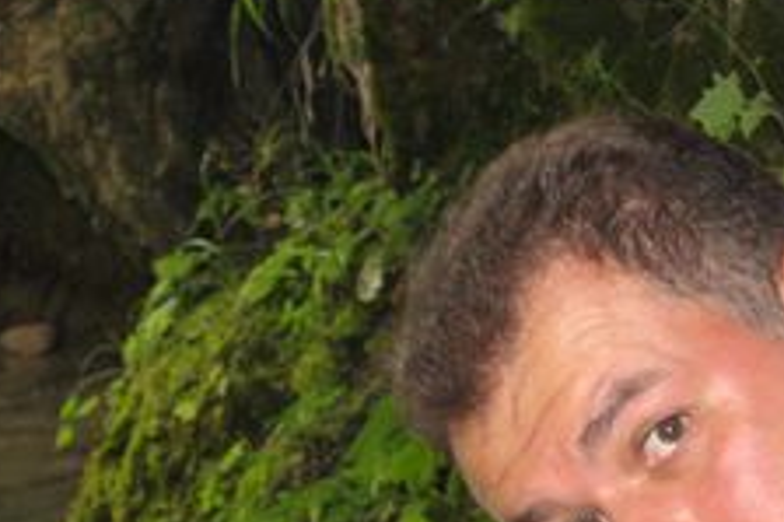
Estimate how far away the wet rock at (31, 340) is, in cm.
1084.4
